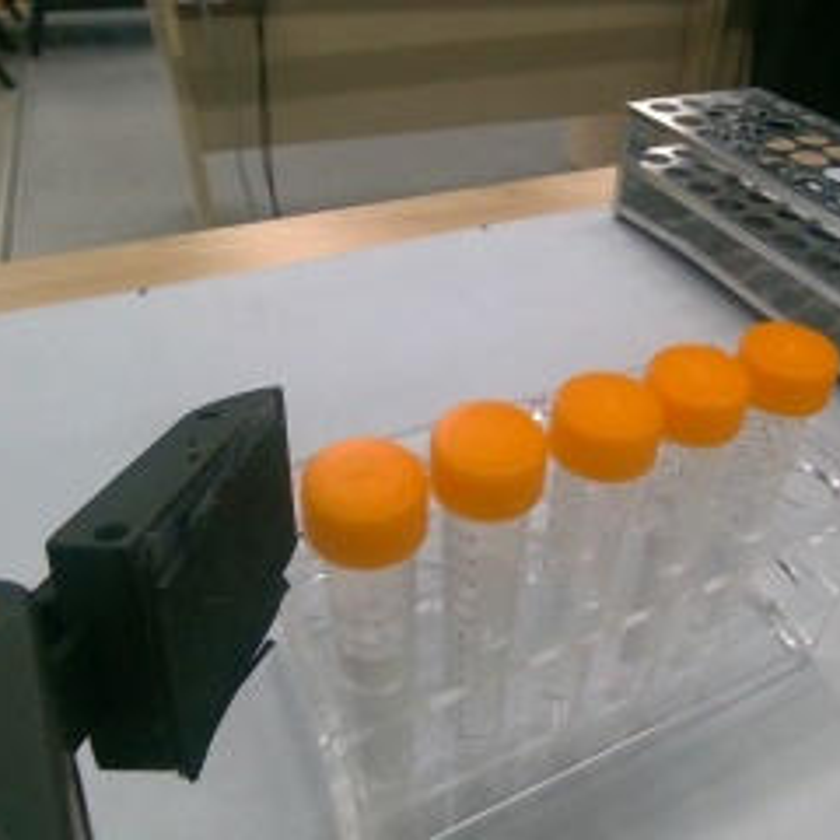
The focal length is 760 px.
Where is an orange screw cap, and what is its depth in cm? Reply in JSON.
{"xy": [488, 446], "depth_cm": 13.0}
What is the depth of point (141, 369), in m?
0.339
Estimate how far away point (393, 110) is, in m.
1.548
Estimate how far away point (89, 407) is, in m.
0.317
